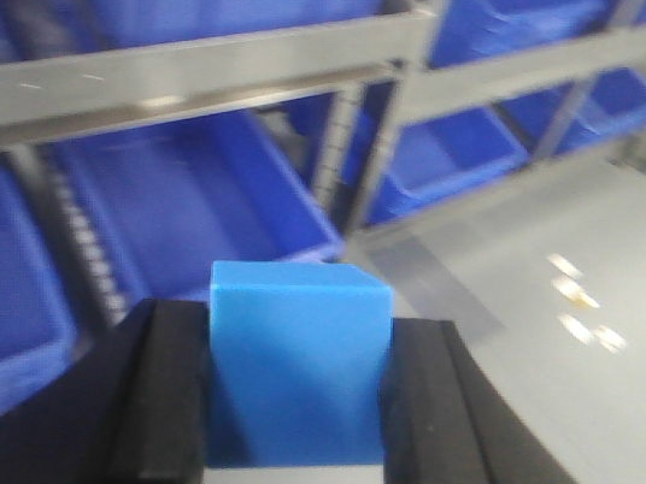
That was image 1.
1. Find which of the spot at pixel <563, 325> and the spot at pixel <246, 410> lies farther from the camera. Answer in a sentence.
From the camera's viewpoint, the farther of the spot at pixel <563, 325> and the spot at pixel <246, 410> is the spot at pixel <563, 325>.
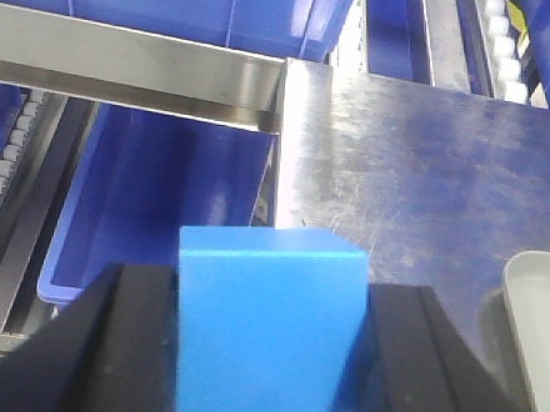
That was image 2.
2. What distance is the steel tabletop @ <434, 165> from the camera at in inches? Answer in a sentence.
The steel tabletop @ <434, 165> is at a depth of 18.7 inches.
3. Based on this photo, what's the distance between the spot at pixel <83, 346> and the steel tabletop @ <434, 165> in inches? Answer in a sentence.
A straight line from the spot at pixel <83, 346> to the steel tabletop @ <434, 165> would be 16.4 inches long.
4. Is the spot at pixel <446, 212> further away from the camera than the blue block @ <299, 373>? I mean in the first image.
Yes.
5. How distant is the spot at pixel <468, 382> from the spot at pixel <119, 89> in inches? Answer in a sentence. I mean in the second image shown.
Measured point to point, the spot at pixel <119, 89> and the spot at pixel <468, 382> are 20.9 inches apart.
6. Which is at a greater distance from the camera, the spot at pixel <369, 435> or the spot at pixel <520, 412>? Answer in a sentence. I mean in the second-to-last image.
Seen from the camera, of the spot at pixel <369, 435> and the spot at pixel <520, 412> the further one is the spot at pixel <520, 412>.
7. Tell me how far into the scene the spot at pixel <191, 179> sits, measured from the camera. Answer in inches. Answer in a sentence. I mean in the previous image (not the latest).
The spot at pixel <191, 179> has a depth from the camera of 45.9 inches.
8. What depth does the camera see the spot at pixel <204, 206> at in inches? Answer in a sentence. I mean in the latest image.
From the lens, the spot at pixel <204, 206> is about 40.3 inches away.
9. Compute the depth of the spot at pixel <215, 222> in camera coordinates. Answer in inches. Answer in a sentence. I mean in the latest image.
The image puts the spot at pixel <215, 222> at a depth of 39.7 inches.
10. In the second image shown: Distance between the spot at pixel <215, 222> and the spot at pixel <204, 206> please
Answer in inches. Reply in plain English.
Straight-line distance, the spot at pixel <215, 222> to the spot at pixel <204, 206>: 1.4 inches.
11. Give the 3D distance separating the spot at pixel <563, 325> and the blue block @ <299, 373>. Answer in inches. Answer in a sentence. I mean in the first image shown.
A straight line from the spot at pixel <563, 325> to the blue block @ <299, 373> would be 57.0 inches long.
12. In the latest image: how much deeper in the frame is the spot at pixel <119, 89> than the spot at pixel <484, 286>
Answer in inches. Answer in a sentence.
Subtracting the depth of the spot at pixel <484, 286> from that of the spot at pixel <119, 89> gives 6.7 inches.
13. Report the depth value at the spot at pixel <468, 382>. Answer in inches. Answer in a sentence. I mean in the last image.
Relative to the camera, the spot at pixel <468, 382> sits at a depth of 3.6 inches.
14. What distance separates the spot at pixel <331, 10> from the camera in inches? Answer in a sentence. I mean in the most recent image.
The spot at pixel <331, 10> has a depth from the camera of 20.1 inches.
